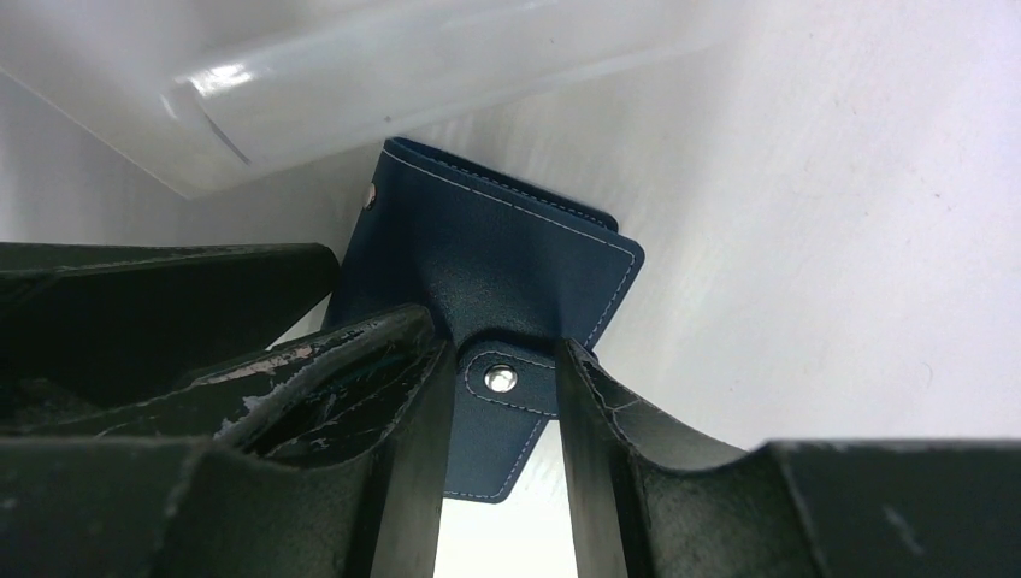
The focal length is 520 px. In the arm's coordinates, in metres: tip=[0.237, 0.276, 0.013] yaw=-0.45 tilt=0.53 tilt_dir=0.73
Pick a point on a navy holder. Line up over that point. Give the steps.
Navy holder: pixel (477, 247)
Where the gripper would land: (502, 349)
Offset right in the picture ~ -0.006 m
Offset up in the picture ~ 0.030 m
Picture right, in the arm's axes = (cos(yaw), sin(yaw)) = (cos(-0.45), sin(-0.45)) = (0.900, -0.435)
Picture up, in the arm's axes = (-sin(yaw), cos(yaw)) = (0.435, 0.900)
Move = offset right * picture right + offset up * picture up = -0.006 * (0.900, -0.435) + 0.030 * (0.435, 0.900) = (0.008, 0.030) m
New position = tip + move = (0.237, 0.276) + (0.008, 0.030) = (0.245, 0.306) m
Length of the move = sqrt(0.008**2 + 0.030**2) = 0.031 m
Lined up before the move (within 0.02 m)? 0.031 >= 0.02, so no
